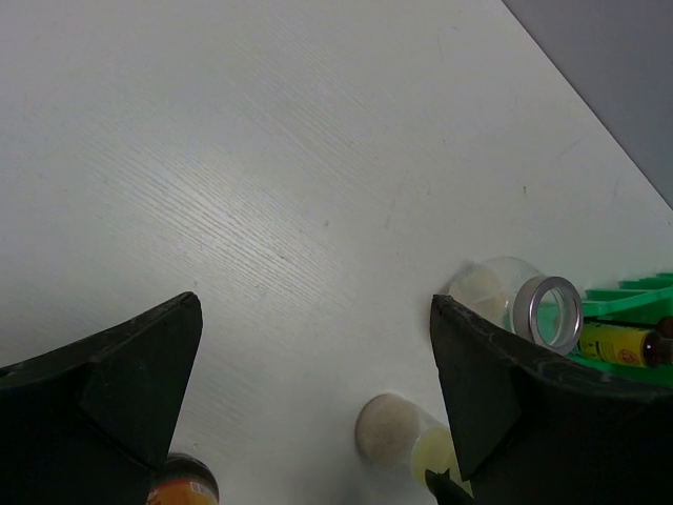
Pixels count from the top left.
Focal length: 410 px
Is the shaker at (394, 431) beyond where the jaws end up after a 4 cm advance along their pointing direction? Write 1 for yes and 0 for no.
0
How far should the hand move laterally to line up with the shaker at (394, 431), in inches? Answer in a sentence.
The off-center distance of the shaker at (394, 431) from the gripper centerline is 2.4 in right.
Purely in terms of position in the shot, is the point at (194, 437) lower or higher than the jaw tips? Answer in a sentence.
In the shot, the point at (194, 437) appears lower than the jaw tips.
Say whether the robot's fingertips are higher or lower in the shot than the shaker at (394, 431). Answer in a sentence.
In the shot, the robot's fingertips appear higher than the shaker at (394, 431).
